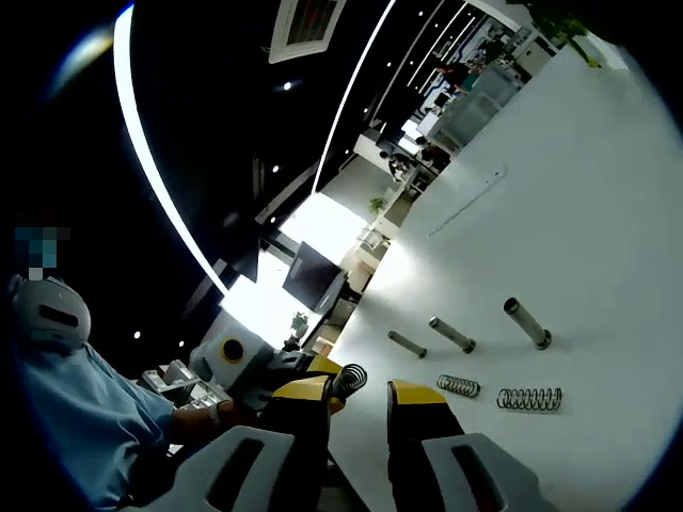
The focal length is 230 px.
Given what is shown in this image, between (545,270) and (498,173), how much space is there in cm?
32.0

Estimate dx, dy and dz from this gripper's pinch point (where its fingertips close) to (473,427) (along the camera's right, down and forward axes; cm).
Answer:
(9.6, 6.8, 1.1)

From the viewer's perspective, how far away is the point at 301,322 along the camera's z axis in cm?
351.6

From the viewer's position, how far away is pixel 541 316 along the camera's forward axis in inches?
5.60

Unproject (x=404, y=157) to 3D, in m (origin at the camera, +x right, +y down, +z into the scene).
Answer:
(0.968, -2.148, 3.766)

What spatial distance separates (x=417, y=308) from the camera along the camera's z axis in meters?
0.399

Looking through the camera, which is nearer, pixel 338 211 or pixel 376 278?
pixel 376 278

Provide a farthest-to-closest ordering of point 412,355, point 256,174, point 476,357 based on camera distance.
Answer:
point 256,174 → point 412,355 → point 476,357

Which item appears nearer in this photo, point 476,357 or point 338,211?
point 476,357

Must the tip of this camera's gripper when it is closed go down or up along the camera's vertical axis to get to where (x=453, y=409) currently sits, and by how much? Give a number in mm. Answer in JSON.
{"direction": "down", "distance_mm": 70}

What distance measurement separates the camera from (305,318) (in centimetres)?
358.5

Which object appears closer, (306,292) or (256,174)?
(306,292)

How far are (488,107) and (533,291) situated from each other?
38.65 inches

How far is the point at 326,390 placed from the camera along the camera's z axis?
0.290ft

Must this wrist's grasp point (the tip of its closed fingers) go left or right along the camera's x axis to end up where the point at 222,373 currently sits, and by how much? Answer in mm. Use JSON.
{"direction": "left", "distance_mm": 138}

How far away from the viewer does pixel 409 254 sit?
683 mm

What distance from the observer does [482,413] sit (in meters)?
0.138

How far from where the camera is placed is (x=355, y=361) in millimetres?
520

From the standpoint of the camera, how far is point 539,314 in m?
0.146

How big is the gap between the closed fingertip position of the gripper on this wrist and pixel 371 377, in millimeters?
288

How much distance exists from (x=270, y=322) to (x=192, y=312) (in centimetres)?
161.0

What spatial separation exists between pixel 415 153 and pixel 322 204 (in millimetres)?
2403

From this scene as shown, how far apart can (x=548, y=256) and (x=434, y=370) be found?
183 mm

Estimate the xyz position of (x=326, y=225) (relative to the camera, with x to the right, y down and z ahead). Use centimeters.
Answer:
(-60.6, -103.8, 495.4)

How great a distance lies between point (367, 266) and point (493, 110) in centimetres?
431.9

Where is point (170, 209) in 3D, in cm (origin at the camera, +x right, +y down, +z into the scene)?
(-151.5, -51.8, 136.4)

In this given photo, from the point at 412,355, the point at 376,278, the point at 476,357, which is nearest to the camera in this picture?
the point at 476,357
